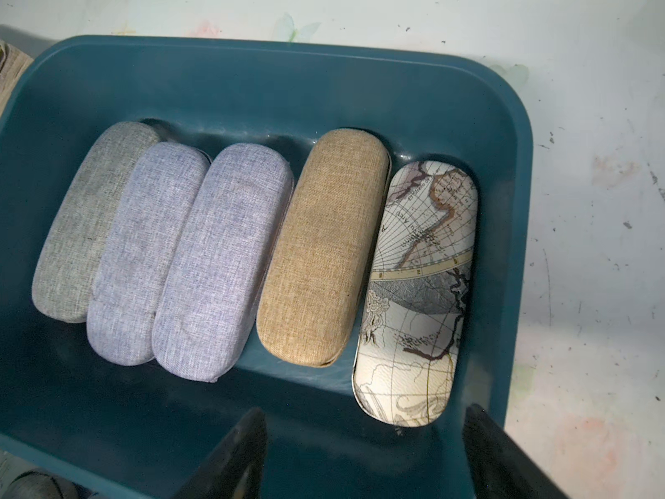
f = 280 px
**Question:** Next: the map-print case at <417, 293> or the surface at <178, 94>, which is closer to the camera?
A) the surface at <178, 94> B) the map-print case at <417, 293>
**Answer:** B)

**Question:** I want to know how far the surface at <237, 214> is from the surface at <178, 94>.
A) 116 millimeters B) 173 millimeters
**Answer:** A)

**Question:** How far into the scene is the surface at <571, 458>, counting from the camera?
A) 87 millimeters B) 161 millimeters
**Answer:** B)

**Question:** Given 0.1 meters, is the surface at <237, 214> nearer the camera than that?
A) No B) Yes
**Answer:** A)

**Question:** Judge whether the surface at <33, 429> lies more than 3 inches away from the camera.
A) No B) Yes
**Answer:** B)

